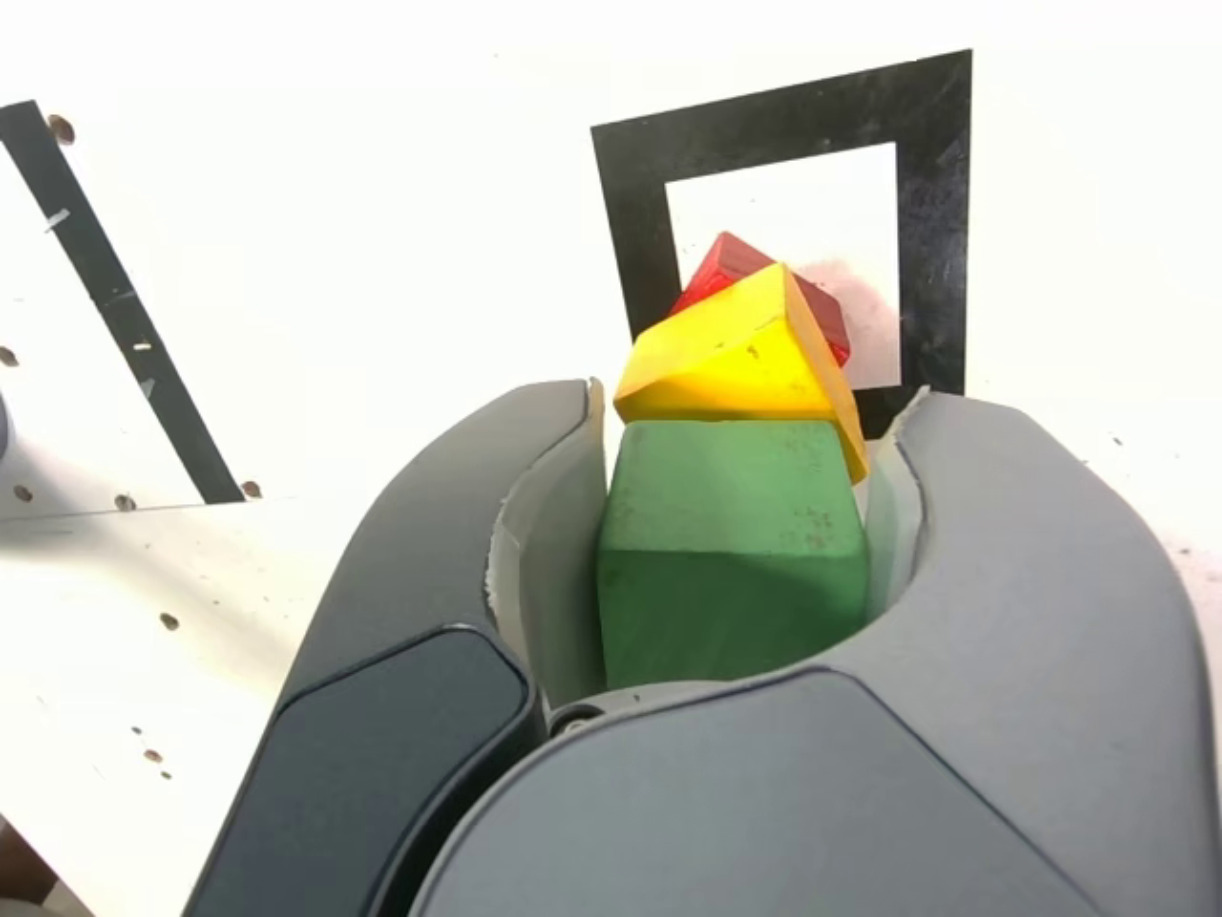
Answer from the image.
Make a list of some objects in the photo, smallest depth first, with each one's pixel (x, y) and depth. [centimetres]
1. yellow block: [755, 348]; 14.3 cm
2. red block: [730, 258]; 19.5 cm

